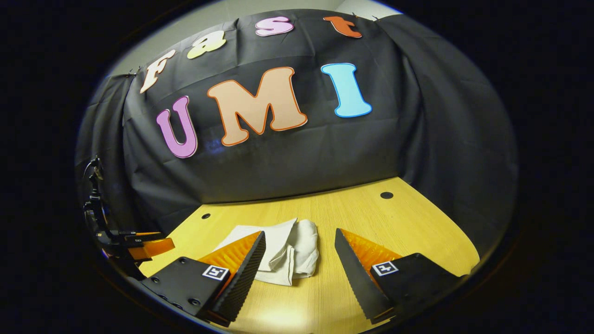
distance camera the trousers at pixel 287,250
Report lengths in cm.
Maybe 29.8 cm.
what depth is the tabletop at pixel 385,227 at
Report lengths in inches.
17.0 in.
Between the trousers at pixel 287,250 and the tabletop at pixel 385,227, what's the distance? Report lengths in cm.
Somewhere around 36.3 cm.
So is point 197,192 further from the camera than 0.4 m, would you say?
Yes
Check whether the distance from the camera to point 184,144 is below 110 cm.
Yes
